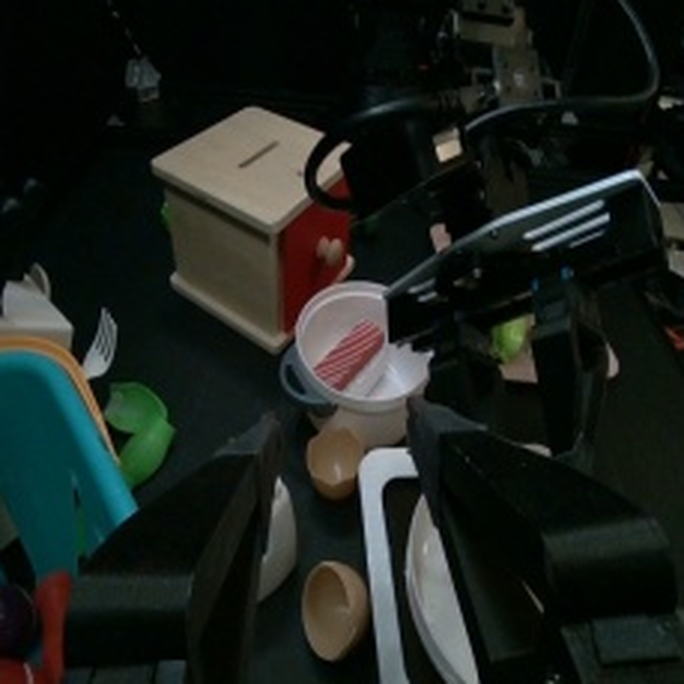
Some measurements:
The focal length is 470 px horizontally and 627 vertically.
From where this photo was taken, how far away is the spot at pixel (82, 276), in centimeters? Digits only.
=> 50.1
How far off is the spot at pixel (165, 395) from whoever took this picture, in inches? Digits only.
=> 16.1
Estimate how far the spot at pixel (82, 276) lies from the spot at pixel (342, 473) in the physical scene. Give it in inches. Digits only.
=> 13.6
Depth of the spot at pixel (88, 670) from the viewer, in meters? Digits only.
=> 0.067
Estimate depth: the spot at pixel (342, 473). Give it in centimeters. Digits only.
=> 34.4
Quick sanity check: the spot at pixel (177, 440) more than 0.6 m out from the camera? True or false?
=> false
